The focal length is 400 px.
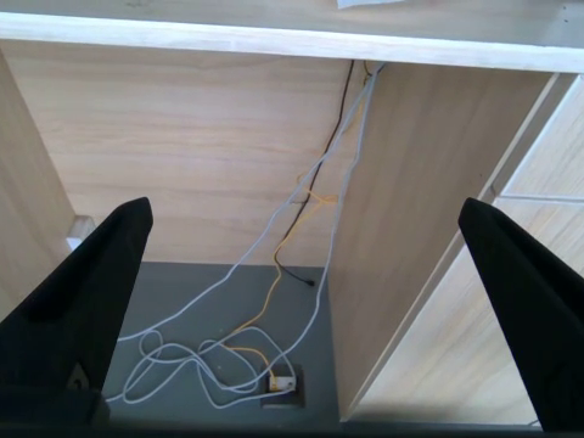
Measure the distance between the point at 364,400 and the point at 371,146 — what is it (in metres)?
0.514

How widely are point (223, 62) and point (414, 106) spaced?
0.400 m

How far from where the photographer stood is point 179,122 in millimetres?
914

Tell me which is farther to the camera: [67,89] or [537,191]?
[67,89]

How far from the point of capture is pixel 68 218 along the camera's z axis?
107.7 centimetres

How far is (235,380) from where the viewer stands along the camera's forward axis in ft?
3.492

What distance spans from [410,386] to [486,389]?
13.6cm

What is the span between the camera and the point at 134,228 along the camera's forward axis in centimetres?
10.6

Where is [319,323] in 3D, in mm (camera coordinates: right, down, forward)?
(81, 301, 1177)

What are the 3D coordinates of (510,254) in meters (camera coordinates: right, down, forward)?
(0.052, 0.009, 0.098)

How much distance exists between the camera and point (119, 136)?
0.943 m

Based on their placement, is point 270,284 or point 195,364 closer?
point 195,364

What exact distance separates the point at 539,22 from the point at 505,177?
131 mm

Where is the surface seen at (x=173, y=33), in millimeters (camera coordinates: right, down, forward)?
(-76, -119, 265)

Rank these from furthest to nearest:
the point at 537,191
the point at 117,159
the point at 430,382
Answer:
the point at 117,159, the point at 430,382, the point at 537,191

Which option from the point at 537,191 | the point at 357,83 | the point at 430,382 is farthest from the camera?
the point at 357,83

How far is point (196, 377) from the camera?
1067 mm

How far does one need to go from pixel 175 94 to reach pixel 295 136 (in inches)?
10.80

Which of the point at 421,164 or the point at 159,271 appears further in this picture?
the point at 159,271

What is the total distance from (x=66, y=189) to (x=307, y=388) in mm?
818

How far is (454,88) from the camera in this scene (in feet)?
1.655

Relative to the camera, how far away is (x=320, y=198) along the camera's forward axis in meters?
1.071

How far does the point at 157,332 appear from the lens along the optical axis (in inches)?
44.59
